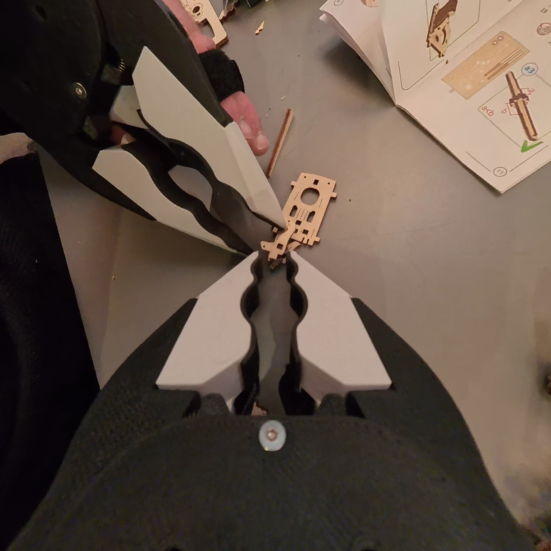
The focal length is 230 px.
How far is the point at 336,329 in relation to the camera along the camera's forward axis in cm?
8.1

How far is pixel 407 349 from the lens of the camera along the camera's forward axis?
2.89 inches

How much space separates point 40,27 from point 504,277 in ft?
0.801

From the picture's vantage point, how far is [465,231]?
0.450 ft

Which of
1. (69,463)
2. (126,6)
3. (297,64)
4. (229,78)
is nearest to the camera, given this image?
(69,463)

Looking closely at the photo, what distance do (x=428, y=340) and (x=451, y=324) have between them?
1.6 cm

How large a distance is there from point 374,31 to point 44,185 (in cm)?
33.4

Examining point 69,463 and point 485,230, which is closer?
point 69,463

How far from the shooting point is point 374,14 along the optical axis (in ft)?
0.495

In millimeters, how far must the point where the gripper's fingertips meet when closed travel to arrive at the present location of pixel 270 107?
126

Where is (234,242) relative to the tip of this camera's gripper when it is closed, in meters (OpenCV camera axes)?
(-0.028, -0.007, 0.003)

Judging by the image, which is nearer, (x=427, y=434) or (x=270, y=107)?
(x=427, y=434)

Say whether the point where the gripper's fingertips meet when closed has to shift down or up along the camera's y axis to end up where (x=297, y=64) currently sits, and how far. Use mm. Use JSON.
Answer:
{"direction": "up", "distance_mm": 155}

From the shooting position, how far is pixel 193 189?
173 mm

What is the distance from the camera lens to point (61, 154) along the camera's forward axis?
0.408 ft

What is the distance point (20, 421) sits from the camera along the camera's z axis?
6.40 inches

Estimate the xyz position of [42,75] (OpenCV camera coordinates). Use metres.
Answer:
(-0.102, -0.087, 0.101)

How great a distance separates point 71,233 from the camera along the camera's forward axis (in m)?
0.224

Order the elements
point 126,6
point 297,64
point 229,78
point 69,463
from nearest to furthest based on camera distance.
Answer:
1. point 69,463
2. point 126,6
3. point 229,78
4. point 297,64

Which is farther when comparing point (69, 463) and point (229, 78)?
point (229, 78)

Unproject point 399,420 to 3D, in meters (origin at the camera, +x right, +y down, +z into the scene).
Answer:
(0.030, 0.035, 0.056)

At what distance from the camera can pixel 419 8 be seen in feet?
0.426

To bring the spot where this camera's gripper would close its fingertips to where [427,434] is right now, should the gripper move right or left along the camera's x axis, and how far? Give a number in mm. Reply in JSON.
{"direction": "right", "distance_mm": 35}

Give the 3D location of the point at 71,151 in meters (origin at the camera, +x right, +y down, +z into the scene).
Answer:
(-0.108, -0.066, 0.123)

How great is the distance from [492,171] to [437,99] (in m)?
0.059

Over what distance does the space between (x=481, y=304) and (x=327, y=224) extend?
10.0 cm

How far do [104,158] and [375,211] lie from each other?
0.530 ft
